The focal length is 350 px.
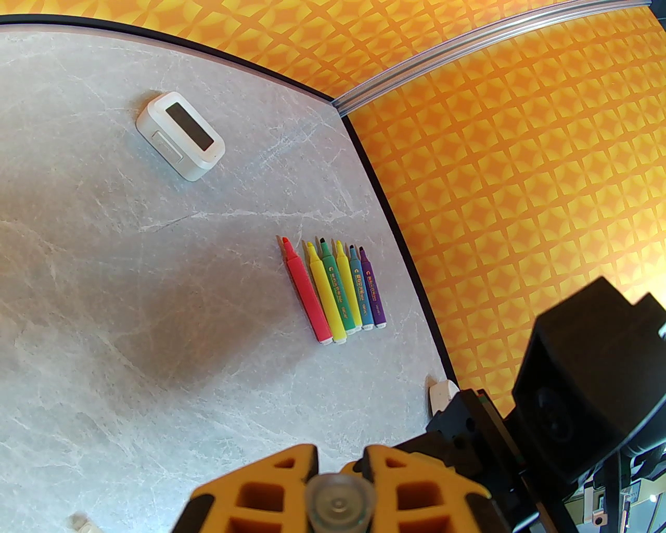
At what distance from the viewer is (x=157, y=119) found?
24.5 centimetres

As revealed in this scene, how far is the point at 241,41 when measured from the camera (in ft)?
1.335

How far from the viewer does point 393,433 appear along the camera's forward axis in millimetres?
442

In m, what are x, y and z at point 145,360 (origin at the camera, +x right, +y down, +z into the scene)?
(-0.127, 0.054, 0.208)

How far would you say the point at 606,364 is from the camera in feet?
0.199

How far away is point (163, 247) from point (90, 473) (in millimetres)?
178

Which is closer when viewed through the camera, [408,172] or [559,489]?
[559,489]

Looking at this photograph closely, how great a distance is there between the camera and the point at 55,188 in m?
0.176

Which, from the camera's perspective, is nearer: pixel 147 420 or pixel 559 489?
pixel 559 489

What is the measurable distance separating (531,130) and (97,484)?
825mm

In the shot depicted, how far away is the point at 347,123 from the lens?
0.733m

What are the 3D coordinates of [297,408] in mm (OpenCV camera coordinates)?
(-33, 120, 314)

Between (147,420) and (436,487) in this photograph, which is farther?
(147,420)

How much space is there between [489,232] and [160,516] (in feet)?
2.360

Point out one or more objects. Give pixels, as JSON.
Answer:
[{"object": "clear pen cap", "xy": [338, 503]}]

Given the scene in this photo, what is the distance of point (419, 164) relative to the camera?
0.708 m

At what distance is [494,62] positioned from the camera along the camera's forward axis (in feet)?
1.865

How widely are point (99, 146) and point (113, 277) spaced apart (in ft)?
0.368
